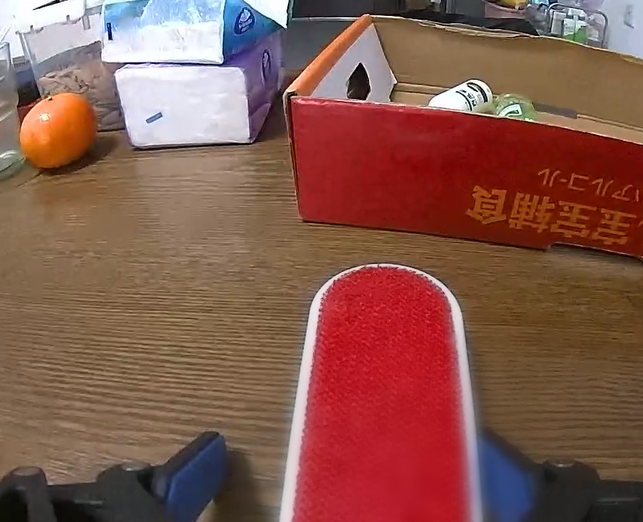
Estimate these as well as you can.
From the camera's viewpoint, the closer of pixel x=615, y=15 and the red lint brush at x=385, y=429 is the red lint brush at x=385, y=429.
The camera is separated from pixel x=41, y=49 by 35 centimeters.
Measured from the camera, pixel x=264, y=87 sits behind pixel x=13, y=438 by 20 centimeters.
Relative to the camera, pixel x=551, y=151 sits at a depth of 20 centimeters.
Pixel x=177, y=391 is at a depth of 18 centimeters.
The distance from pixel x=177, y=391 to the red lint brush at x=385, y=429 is 9 centimeters.
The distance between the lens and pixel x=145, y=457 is 16 centimeters.
